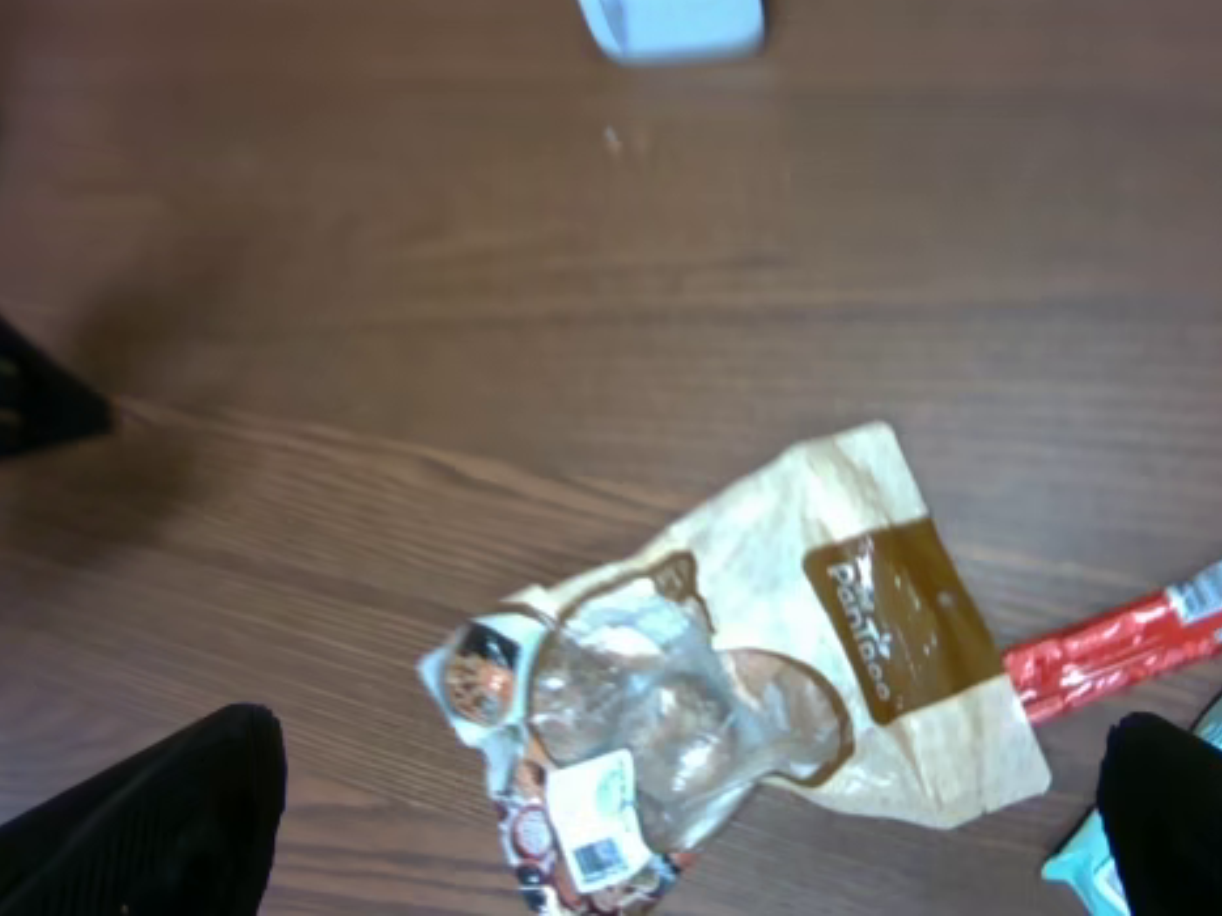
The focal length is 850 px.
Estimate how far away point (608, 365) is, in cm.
41.6
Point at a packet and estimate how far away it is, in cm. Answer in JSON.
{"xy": [773, 652], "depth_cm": 33.3}
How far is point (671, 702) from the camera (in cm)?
34.6
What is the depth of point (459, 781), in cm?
38.4
